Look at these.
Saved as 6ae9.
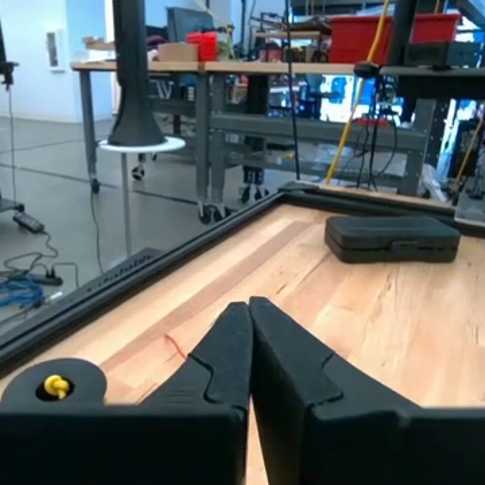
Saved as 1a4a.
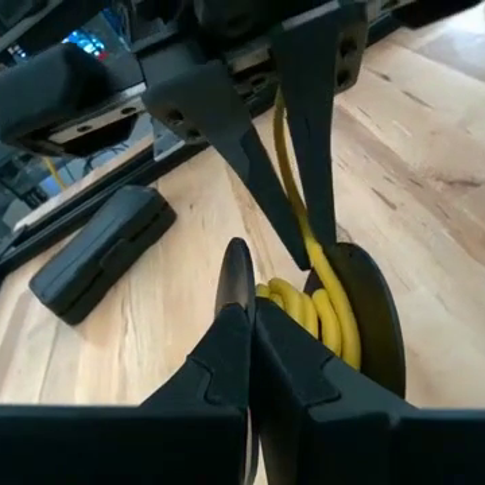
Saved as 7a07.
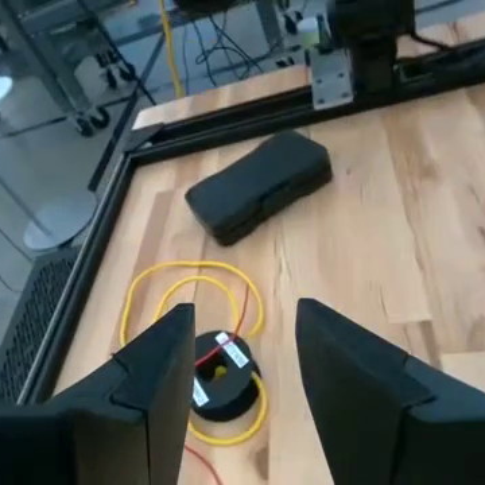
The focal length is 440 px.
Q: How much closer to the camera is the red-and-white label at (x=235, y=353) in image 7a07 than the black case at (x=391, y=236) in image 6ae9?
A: 20.2cm
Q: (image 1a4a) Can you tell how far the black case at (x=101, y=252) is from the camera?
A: 42.3cm
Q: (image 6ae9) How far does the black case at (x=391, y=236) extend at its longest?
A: 16.7cm
